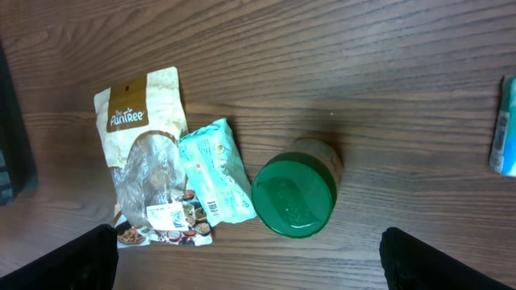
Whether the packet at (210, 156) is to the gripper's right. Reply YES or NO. NO.
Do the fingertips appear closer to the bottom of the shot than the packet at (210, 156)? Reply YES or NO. YES.
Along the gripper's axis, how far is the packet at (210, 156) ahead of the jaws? That'd be 17.9 centimetres.
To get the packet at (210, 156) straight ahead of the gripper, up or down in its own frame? The gripper should go down.
